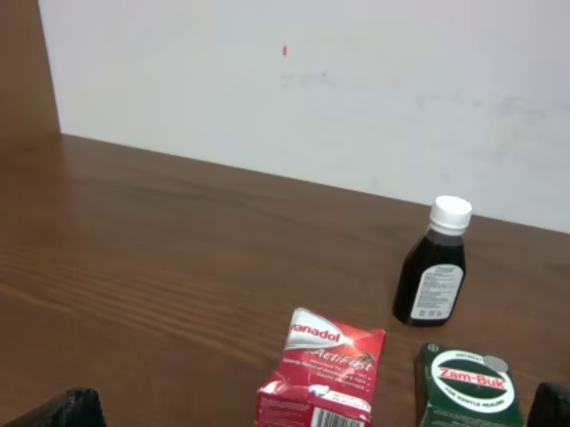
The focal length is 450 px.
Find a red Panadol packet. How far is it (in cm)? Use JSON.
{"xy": [317, 393], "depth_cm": 26.7}
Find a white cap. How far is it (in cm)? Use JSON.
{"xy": [451, 209], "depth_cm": 33.5}
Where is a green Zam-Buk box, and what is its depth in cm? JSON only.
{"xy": [466, 400], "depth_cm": 28.8}
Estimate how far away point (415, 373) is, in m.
0.338
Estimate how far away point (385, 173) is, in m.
0.601
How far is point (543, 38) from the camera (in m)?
0.481
